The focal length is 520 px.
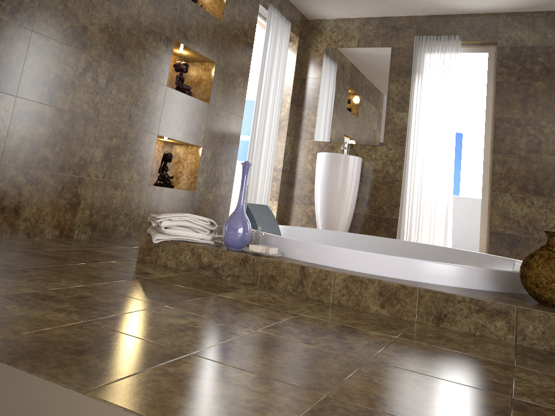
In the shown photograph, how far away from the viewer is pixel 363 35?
5.50 meters

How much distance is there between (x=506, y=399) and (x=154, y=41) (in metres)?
2.98

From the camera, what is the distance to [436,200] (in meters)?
5.11

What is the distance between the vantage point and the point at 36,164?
278cm

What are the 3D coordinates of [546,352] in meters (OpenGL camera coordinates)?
(0.89, -0.46, -1.86)

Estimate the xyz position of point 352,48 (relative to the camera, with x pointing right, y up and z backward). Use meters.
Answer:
(0.84, 1.75, -5.54)

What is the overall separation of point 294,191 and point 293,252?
333 cm

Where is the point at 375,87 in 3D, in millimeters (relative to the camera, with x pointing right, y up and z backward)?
(1056, 1274, -5421)

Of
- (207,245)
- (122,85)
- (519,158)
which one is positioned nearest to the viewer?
(207,245)

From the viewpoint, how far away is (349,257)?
7.60 feet

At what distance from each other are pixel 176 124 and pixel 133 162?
52 cm

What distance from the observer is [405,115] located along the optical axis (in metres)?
5.29

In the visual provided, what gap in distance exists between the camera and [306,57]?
18.9 ft

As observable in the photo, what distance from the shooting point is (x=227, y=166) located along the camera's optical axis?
4.58m

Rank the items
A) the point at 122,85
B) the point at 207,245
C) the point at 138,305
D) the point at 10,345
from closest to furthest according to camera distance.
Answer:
the point at 10,345 → the point at 138,305 → the point at 207,245 → the point at 122,85

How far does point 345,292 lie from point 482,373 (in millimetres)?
750

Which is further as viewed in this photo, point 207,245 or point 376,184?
point 376,184

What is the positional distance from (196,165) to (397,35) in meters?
2.72

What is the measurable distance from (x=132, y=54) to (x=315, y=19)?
3.08m

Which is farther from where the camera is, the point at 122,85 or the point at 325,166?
the point at 325,166

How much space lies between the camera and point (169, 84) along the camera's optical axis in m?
4.12

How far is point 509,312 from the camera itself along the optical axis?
194cm

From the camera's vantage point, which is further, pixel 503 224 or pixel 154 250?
pixel 503 224
